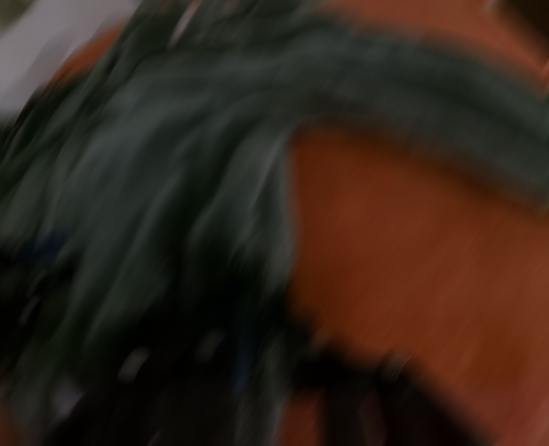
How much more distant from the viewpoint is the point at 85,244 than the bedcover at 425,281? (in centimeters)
5.1
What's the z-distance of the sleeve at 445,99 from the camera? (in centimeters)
13.3
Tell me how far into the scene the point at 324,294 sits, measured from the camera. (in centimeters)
12.5
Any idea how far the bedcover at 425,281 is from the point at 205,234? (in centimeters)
12.3
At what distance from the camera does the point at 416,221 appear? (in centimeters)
12.7
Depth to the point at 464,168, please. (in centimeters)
12.9
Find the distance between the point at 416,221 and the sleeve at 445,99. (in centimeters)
9.9
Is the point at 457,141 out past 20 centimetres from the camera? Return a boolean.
false
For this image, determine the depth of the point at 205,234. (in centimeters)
13.0
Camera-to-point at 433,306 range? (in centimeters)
10.9
